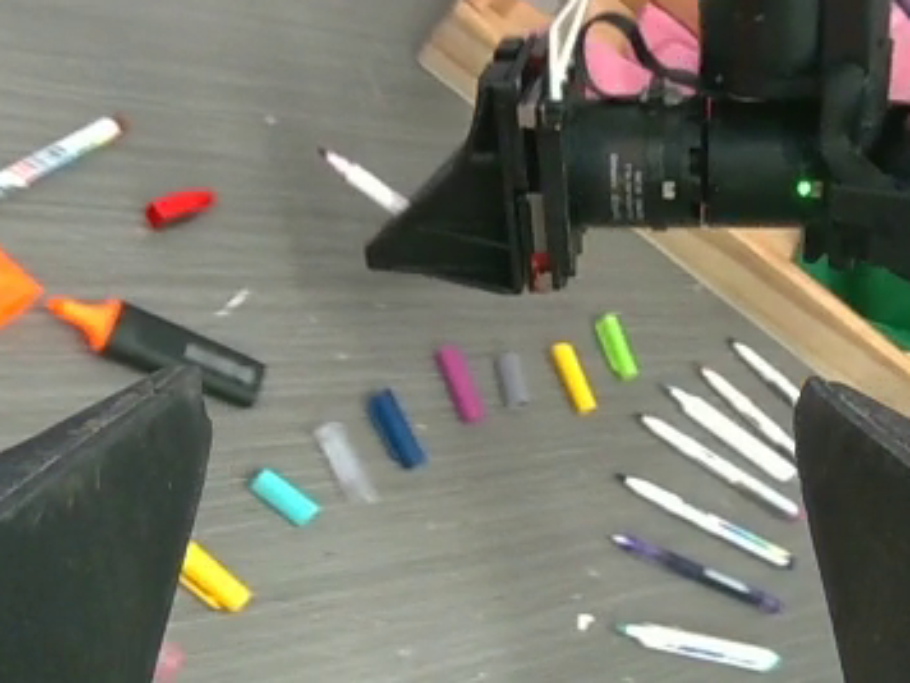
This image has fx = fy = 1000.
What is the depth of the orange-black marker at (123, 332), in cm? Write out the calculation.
Physical size ~ 9.7 cm
Opposite edges: (50, 303), (259, 387)
Size in pixels = sqrt((259 - 50)**2 + (387 - 303)**2) = 225 px
Depth = focal length * physical size / size in pixels = 1000 * 9.7 / 225 = 43.1 cm
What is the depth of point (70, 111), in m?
0.496
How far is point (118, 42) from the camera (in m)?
0.532
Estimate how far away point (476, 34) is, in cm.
62.8
